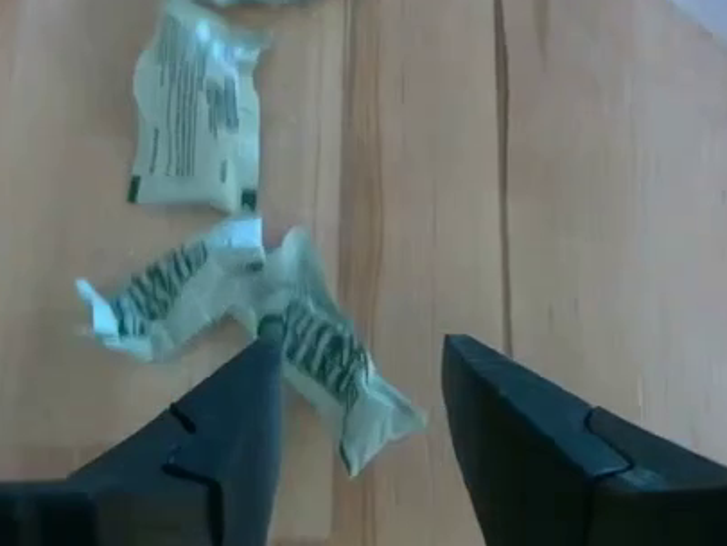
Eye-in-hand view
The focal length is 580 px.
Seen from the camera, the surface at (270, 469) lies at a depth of 3.5 in.
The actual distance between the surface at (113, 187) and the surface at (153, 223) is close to 0.5 in.
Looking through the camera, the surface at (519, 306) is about 6.1 in away.
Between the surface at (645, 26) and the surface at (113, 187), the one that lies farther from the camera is the surface at (645, 26).
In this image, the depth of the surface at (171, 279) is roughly 5.4 in.
